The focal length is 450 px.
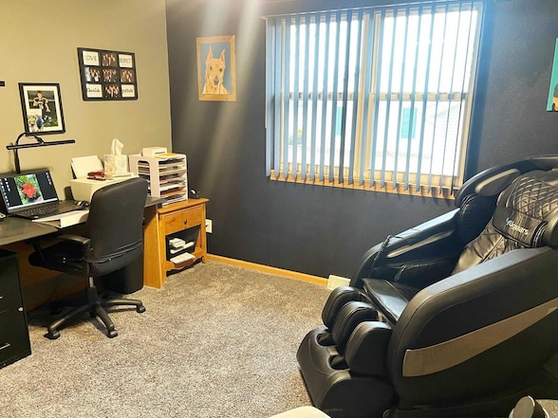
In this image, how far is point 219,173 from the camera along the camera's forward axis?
3.88 metres

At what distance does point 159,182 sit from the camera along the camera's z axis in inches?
137

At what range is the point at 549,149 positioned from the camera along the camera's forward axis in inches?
106

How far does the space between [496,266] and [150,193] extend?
101 inches

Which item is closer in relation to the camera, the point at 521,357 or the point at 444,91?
the point at 521,357

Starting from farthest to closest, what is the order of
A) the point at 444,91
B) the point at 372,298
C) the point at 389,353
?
the point at 444,91
the point at 372,298
the point at 389,353

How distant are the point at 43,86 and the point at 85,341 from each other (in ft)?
5.58

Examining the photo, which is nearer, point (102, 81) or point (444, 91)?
point (444, 91)

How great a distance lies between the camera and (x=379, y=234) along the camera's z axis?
3.27m

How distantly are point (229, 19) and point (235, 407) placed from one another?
2.86 m

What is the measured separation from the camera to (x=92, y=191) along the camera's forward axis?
3.04m

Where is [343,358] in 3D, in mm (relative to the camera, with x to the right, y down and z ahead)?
(297, 696, 2066)

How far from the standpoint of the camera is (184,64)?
387 centimetres

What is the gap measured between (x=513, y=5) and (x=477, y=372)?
2.08 metres

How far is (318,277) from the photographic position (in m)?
3.57

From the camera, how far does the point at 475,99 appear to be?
2.79 metres

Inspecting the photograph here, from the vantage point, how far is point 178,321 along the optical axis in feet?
9.60

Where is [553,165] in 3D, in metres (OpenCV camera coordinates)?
(1.44, -0.23, 2.34)

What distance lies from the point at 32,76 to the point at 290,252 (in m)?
2.23

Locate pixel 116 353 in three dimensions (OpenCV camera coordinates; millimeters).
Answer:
(-939, 832, 2558)

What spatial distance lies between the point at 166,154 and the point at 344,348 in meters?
2.25

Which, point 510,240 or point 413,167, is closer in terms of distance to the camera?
point 510,240

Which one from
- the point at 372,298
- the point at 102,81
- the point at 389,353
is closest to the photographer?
the point at 389,353
